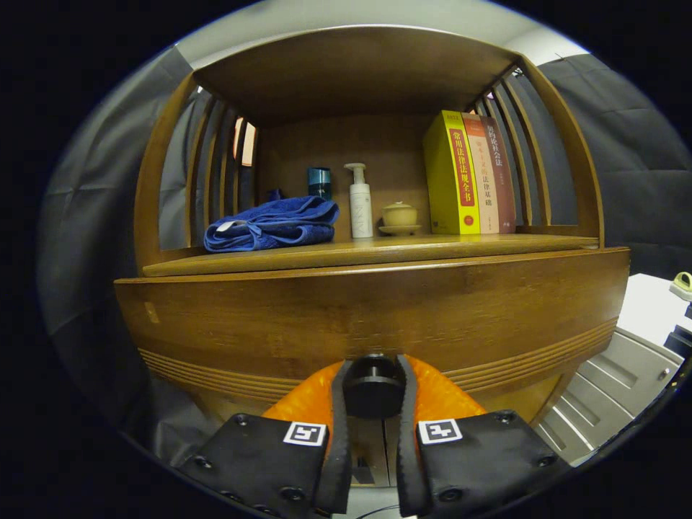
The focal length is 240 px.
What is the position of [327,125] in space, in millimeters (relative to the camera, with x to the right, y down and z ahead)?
(-59, -389, 511)

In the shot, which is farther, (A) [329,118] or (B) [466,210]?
(A) [329,118]

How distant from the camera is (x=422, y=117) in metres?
0.487

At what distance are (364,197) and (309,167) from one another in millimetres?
171

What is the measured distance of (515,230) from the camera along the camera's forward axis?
1.125ft

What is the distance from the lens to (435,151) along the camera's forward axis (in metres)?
0.417

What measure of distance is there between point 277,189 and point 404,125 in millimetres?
360

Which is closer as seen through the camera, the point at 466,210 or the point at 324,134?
the point at 466,210

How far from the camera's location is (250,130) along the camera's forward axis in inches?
20.35

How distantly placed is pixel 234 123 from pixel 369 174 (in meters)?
0.376

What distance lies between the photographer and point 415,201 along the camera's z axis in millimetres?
509

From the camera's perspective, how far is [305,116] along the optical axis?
0.521 m

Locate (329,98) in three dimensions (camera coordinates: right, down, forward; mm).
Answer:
(-59, -465, 462)

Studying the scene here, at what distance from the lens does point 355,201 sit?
0.478m

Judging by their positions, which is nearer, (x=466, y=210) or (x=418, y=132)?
(x=466, y=210)

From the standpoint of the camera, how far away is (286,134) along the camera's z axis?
1.718 ft

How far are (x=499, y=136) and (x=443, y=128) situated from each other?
11.5cm

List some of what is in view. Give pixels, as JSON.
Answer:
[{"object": "countertop", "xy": [370, 252]}]
